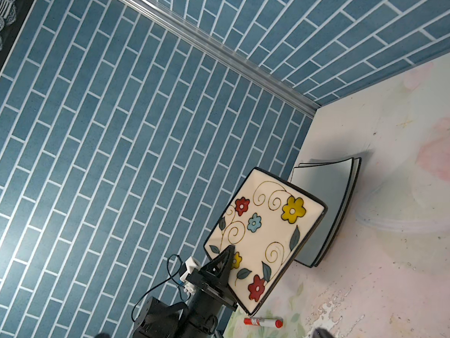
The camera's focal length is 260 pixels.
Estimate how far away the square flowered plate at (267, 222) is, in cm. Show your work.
Actual size ≈ 18.8 cm
Opposite edges: (230, 274), (293, 185)
Size in the image = √((293 − 230)² + (274 − 185)²) = 109 px
Distance from the camera = focal length × actual size ÷ size in the image = 260 × 18.8 ÷ 109 = 44.8 cm
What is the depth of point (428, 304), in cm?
31.7
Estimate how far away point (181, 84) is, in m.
0.76
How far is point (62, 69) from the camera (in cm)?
69.3
